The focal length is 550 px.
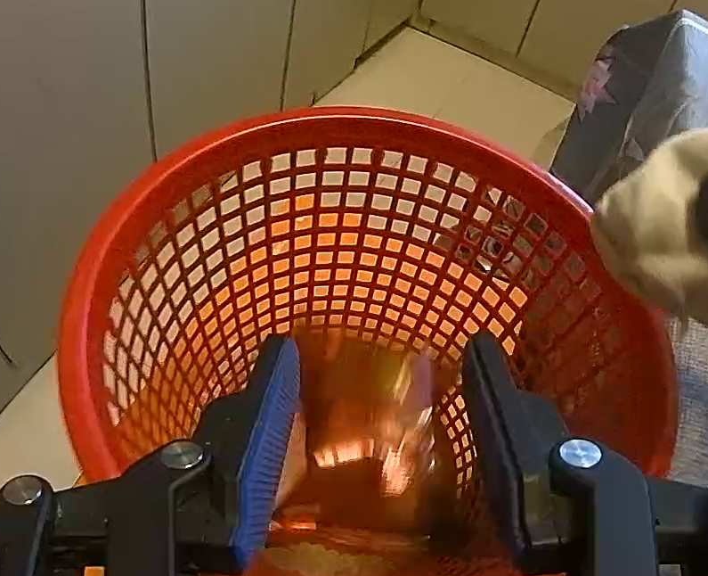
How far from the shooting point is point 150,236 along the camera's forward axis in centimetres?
19.3

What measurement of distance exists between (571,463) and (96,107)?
72.5 cm

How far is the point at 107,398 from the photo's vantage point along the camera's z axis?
15.4cm

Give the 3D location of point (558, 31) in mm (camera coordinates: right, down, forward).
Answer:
(607, -744, 1406)

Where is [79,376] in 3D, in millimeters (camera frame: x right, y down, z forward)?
(-78, 27, 141)

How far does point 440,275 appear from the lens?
0.843 ft

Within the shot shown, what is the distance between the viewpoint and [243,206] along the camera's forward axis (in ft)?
0.756

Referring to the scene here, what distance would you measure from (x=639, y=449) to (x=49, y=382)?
92.1 centimetres

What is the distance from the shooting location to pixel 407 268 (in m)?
0.271

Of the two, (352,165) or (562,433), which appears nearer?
(562,433)

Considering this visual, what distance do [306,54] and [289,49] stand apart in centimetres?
9.3

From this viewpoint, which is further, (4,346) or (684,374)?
(4,346)

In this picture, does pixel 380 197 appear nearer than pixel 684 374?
No

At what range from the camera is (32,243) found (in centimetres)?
66.4

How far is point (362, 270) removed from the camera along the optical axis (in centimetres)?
27.3

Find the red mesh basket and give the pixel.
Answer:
(298, 256)

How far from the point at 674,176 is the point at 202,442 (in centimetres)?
12.6

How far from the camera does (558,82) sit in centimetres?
152.1
